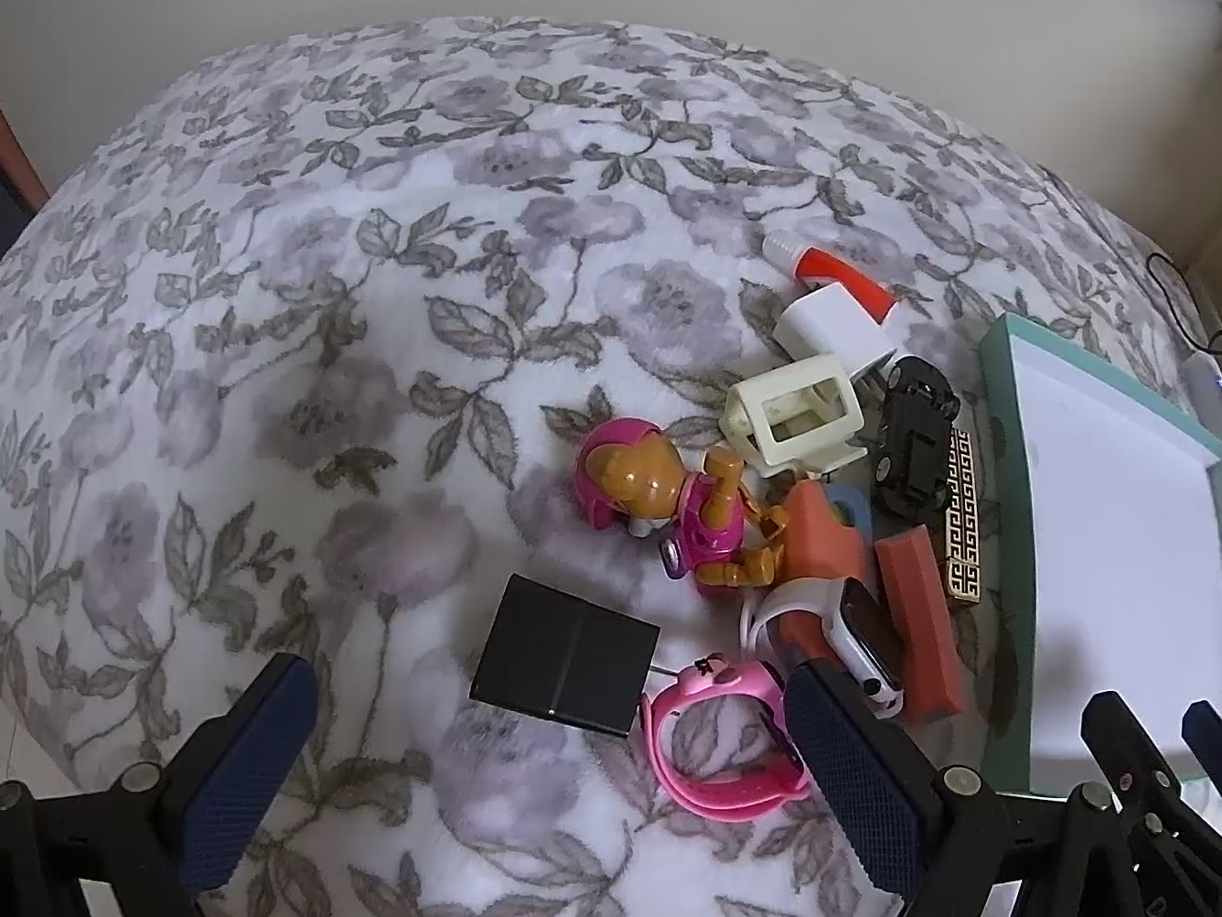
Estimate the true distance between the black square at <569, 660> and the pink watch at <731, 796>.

7.4 centimeters

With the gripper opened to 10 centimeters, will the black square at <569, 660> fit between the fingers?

yes

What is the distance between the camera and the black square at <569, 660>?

16.5 centimeters

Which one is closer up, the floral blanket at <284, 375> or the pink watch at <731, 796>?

the pink watch

